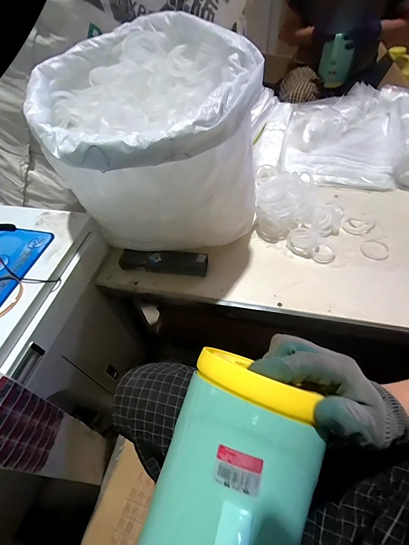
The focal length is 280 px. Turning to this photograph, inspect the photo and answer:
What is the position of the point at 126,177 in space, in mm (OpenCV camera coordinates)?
(-119, -144, 419)

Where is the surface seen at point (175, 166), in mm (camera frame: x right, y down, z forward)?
(-43, -154, 400)

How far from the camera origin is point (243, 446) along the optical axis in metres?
0.207

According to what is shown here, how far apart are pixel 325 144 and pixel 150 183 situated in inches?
27.23

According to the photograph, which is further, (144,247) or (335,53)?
(335,53)

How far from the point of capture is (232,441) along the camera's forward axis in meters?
0.211

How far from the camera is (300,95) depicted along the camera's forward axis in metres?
1.241

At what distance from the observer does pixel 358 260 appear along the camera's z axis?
24.92 inches

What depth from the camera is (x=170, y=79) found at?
1.623 ft

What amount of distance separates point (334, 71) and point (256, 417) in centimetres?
180.4

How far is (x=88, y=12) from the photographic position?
2.016 feet

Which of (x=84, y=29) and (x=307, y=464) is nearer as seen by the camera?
(x=307, y=464)

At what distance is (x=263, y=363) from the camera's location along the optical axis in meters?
0.238

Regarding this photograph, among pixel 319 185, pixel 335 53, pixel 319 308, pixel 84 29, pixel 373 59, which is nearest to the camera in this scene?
pixel 319 308

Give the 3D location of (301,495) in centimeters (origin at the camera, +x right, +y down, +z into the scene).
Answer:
(7.5, 17.3, 21.4)

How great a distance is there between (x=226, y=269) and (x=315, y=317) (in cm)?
21.7

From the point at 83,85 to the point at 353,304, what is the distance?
68.2cm

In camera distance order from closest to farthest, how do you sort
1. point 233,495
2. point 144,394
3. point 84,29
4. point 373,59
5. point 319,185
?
point 233,495, point 144,394, point 84,29, point 319,185, point 373,59

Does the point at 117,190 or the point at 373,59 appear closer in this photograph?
the point at 117,190

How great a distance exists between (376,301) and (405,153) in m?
0.504

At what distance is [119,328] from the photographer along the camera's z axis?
85.0 cm

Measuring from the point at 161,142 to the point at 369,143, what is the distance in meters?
0.857

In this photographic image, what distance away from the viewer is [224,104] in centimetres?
37.8
